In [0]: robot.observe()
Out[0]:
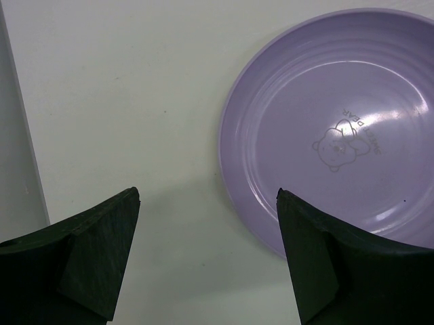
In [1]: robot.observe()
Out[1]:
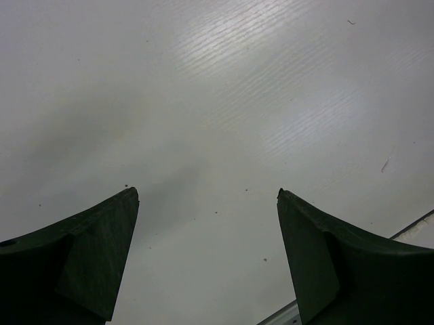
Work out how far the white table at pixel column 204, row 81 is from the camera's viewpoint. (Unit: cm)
25.6
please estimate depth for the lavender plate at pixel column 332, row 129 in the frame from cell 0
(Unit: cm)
21.4
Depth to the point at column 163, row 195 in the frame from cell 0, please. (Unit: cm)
26.0
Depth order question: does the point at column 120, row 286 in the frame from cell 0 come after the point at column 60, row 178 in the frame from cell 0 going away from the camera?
no
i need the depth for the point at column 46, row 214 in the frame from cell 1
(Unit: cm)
26.2
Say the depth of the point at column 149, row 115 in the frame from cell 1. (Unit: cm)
25.5
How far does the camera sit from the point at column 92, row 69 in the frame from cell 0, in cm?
28.2
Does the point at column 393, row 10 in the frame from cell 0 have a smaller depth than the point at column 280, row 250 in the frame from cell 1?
yes
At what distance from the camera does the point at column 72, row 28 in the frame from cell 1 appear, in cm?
22.2
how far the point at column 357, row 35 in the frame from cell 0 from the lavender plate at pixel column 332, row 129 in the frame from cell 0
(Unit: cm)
7.3
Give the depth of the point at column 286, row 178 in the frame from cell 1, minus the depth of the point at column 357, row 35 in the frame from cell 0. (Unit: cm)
10.4
